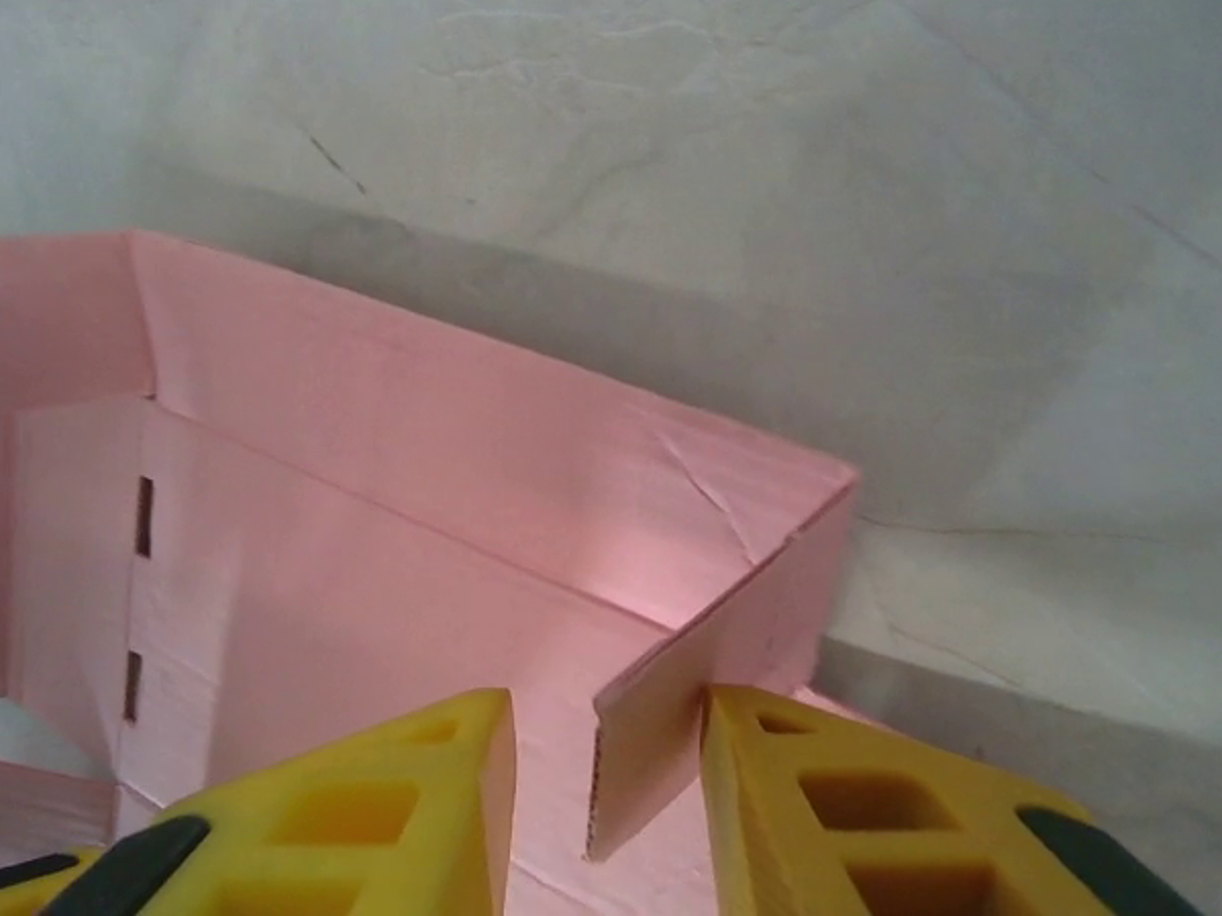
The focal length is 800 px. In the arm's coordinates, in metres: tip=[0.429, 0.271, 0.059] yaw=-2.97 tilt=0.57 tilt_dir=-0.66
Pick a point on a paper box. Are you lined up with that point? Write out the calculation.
Paper box: pixel (268, 509)
Where the gripper would land: (605, 731)
Gap right in the image ≈ -0.096 m
Gap up in the image ≈ 0.016 m
Image right, in the arm's axes = (cos(yaw), sin(yaw)) = (cos(-2.97), sin(-2.97)) = (-0.985, -0.171)
Image up, in the arm's axes = (-sin(yaw), cos(yaw)) = (0.171, -0.985)
Move = gap right × image right + gap up × image up = -0.096 × (-0.985, -0.171) + 0.016 × (0.171, -0.985) = (0.097, 0.001) m
Goal = tip + move = (0.429, 0.271) + (0.097, 0.001) = (0.526, 0.272) m
Length of the move = √(0.097² + 0.001²) = 0.097 m
Lined up (within 0.02 m)? 0.097 ≥ 0.02, so no
